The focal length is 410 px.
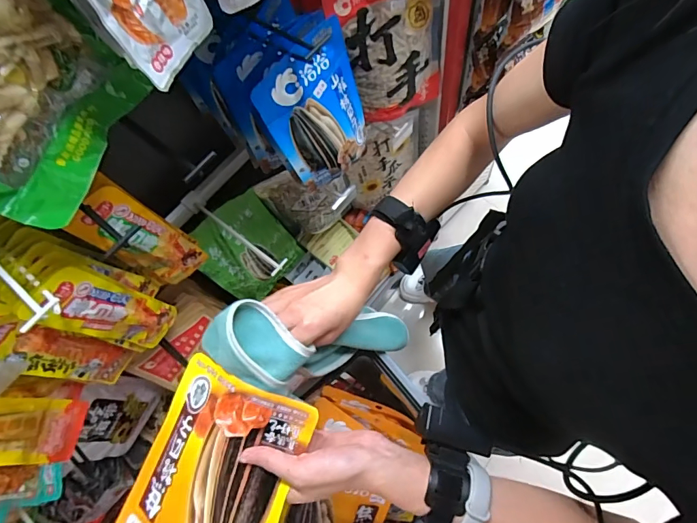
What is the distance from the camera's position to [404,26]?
62.0 centimetres

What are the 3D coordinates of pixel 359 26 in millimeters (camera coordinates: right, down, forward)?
(18, -348, 609)

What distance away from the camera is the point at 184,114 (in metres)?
0.798

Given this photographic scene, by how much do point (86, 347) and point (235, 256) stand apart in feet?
1.140

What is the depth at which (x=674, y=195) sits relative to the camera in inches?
7.13

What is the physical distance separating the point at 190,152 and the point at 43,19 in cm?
48.1

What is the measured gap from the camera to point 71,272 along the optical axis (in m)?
0.478

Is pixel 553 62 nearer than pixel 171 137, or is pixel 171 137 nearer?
pixel 553 62

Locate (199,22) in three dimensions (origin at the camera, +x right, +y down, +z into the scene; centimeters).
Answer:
(-12.9, -21.0, 37.7)

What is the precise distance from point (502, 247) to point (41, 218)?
42.5cm

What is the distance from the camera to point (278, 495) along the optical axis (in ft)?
1.161

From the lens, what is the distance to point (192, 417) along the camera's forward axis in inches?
15.62

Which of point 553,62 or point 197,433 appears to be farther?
point 197,433

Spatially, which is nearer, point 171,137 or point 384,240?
point 384,240

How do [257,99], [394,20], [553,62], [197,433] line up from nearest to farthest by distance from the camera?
[553,62], [197,433], [257,99], [394,20]

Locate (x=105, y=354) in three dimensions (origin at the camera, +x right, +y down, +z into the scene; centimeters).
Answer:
(-33.4, 12.9, 60.9)

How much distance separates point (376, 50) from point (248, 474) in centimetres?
59.3

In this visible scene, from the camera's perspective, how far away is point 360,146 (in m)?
0.662

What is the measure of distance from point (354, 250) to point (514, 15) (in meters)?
0.443

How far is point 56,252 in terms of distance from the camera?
0.505 metres

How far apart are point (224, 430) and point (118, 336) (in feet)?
0.996

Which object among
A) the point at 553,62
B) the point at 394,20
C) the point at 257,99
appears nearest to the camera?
the point at 553,62

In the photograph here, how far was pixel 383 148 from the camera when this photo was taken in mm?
893
